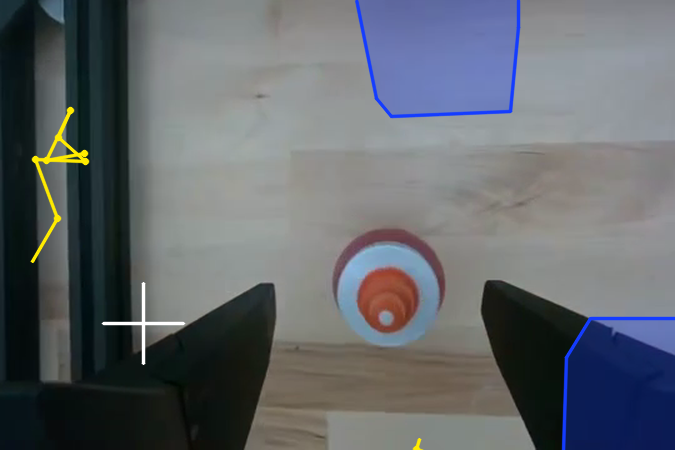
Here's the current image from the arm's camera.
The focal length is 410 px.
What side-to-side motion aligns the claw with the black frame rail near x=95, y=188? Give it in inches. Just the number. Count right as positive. -5.4
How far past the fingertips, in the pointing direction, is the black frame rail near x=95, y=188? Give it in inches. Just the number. 4.0
